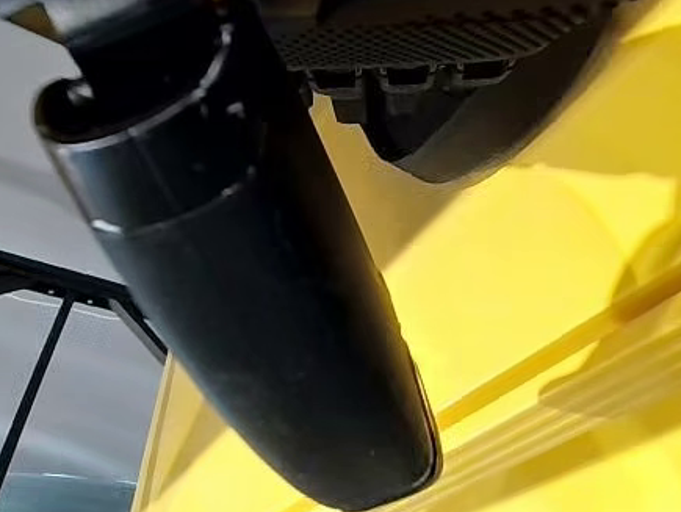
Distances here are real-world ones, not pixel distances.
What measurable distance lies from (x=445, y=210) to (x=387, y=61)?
0.679 ft

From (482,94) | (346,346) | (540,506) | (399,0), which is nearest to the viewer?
(399,0)

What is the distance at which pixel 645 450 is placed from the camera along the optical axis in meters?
0.505

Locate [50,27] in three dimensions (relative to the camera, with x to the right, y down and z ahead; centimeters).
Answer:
(-3.5, -2.8, 5.7)

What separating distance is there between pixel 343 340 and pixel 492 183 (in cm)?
19.5

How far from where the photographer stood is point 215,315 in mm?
69

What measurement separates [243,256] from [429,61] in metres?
0.043

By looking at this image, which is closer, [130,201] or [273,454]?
[130,201]

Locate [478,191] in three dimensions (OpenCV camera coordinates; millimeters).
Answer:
(76, -36, 255)

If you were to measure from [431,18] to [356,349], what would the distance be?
2.08 inches

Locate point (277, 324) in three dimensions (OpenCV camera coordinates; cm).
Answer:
(-0.9, 1.0, 7.2)

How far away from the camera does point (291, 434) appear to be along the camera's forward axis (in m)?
0.086

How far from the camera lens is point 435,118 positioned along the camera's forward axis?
8.25 inches

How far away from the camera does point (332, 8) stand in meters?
0.058

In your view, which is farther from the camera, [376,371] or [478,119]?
[478,119]

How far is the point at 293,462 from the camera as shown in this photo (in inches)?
3.61

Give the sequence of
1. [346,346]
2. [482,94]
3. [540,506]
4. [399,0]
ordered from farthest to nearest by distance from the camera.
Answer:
[540,506]
[482,94]
[346,346]
[399,0]

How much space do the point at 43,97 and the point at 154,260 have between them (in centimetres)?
2.6

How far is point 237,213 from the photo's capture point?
0.061 meters

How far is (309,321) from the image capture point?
7.4 centimetres

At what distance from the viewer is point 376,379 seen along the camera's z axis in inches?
3.42

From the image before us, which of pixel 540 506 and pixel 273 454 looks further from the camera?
pixel 540 506
